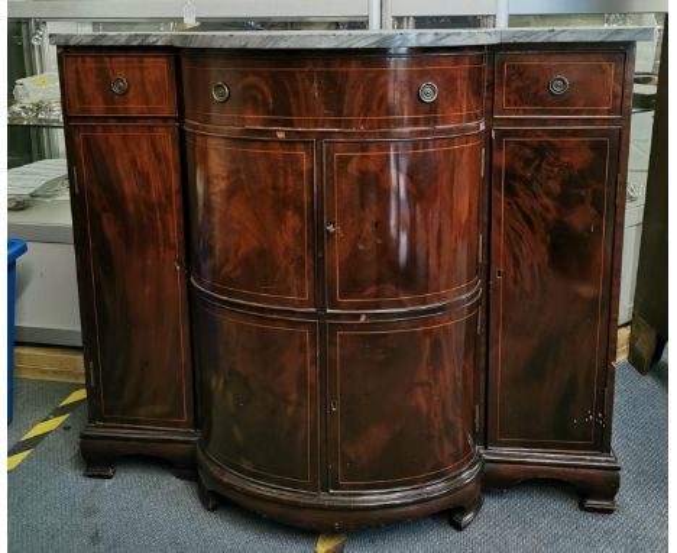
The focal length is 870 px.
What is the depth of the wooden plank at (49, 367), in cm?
303.5
